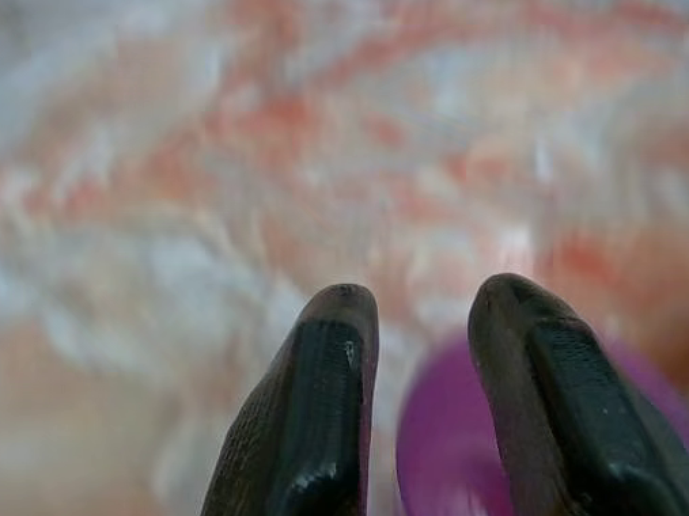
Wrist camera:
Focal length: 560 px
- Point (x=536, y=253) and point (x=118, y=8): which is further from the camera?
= point (x=118, y=8)
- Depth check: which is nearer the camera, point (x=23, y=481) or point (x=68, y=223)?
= point (x=23, y=481)
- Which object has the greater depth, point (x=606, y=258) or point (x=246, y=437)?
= point (x=606, y=258)
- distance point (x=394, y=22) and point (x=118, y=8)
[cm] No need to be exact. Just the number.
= 18
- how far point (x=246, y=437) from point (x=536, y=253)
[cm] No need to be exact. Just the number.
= 23
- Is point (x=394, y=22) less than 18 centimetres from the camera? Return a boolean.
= false
